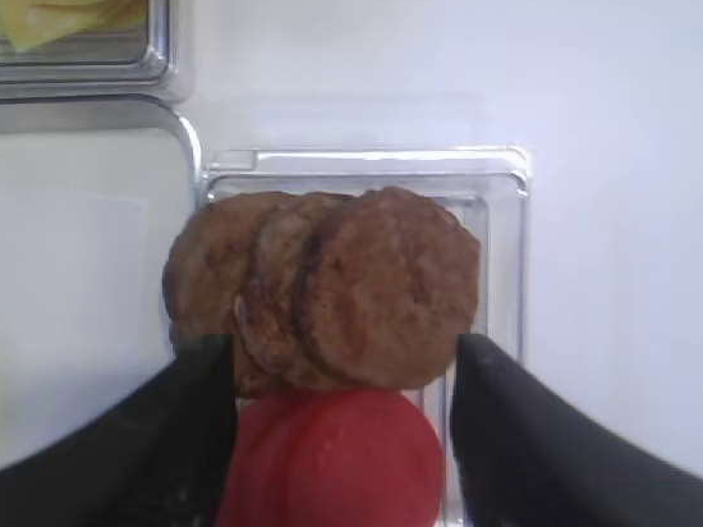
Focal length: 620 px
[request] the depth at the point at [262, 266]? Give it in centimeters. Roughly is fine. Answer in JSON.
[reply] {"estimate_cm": 24}
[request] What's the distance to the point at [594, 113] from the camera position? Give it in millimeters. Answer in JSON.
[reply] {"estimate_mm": 298}
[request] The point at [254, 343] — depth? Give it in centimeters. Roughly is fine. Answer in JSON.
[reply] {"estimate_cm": 25}
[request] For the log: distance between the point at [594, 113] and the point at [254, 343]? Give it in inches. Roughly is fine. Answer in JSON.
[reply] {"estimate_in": 8}
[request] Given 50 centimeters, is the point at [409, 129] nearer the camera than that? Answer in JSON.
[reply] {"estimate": true}
